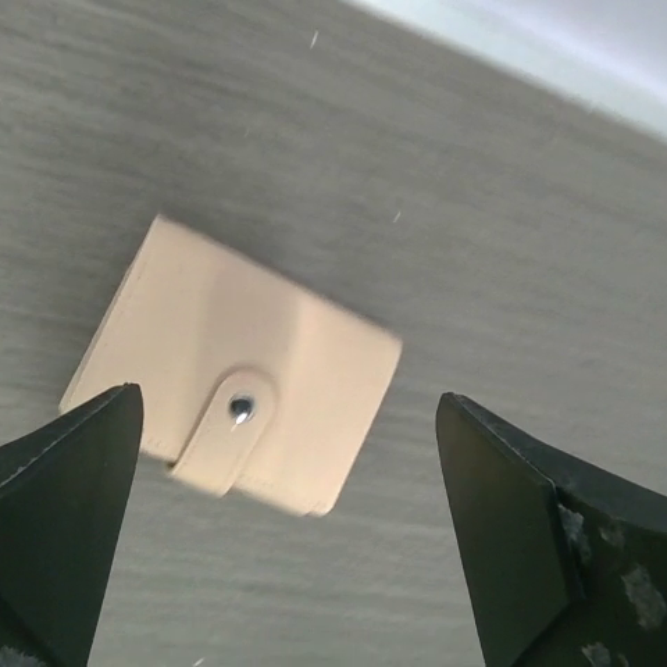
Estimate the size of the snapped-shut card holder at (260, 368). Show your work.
Actual size ≈ 10.5 cm
Edge pixels: (105, 313), (361, 445)
Apparent size = √((361 − 105)² + (445 − 313)²) = 288 px
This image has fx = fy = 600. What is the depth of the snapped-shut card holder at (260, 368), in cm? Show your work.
Depth = focal length × actual size ÷ apparent size = 600 × 10.5 ÷ 288 = 21.9 cm
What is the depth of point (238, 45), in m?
0.23
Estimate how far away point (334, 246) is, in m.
0.24
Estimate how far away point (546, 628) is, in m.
0.08
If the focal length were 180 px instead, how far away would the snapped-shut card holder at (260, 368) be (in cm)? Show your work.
Depth = focal length × actual size ÷ apparent size = 180 × 10.5 ÷ 288 = 6.6 cm
